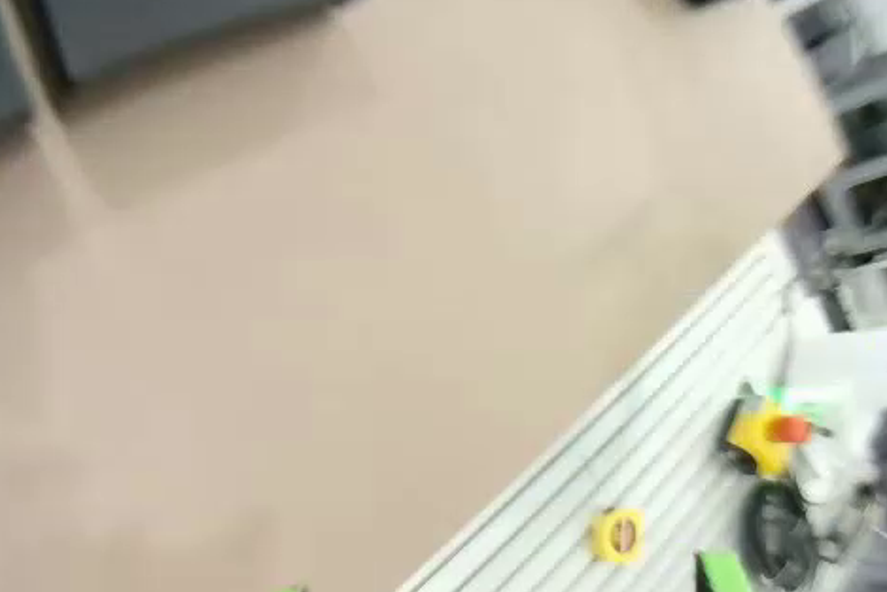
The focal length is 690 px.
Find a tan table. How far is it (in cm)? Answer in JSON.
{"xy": [269, 345], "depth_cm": 41.3}
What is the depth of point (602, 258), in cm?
58.2
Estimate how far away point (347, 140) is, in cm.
45.5
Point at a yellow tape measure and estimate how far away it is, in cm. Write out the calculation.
Location: (621, 532)
Edge pixels: (613, 562), (617, 507)
Span in the image = sqrt((617 - 613)^2 + (562 - 507)^2) = 55 px
Real span ≈ 5.8 cm
Depth = focal length * real span / span in the image = 690 * 5.8 / 55 = 72.8 cm
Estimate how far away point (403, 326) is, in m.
0.47
